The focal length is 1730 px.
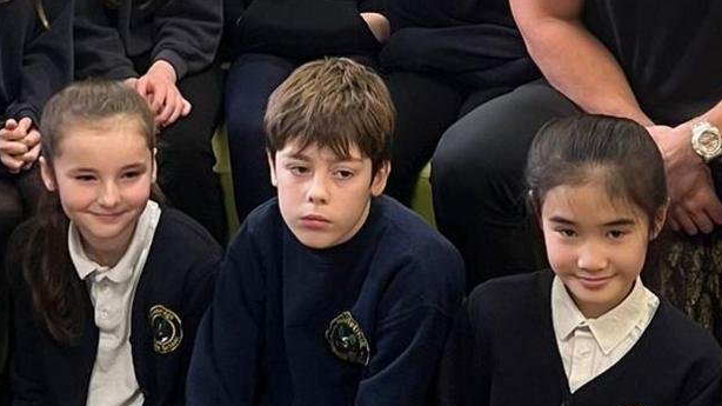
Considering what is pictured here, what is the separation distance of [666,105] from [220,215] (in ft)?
2.66

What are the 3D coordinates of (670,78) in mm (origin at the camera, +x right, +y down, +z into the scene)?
(486, -196, 2701)

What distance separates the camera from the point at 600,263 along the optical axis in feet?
6.67

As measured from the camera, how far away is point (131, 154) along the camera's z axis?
234cm

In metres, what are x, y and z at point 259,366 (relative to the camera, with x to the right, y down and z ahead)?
(-0.14, 0.22, 2.32)

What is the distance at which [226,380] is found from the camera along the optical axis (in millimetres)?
2291

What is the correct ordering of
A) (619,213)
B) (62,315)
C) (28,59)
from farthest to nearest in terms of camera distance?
(28,59) → (62,315) → (619,213)

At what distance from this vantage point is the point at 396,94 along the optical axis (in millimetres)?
2973

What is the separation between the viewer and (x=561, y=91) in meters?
2.73

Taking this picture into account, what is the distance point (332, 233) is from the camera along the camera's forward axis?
217 cm

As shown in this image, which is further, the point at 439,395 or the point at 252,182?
the point at 252,182

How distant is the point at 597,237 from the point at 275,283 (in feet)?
1.45

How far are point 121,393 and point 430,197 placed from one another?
689mm

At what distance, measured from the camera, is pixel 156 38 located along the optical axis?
3109mm

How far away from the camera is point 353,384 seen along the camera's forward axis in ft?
7.44

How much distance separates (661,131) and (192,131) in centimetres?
83

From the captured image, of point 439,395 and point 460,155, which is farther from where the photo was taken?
point 460,155

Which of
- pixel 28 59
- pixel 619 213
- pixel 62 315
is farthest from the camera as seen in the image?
pixel 28 59

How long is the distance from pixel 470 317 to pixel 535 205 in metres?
0.16

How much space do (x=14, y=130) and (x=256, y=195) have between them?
0.44m

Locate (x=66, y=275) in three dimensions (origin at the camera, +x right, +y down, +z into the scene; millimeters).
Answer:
(-410, 101, 2412)

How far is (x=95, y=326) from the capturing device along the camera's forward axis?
2424 millimetres

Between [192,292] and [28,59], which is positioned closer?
[192,292]
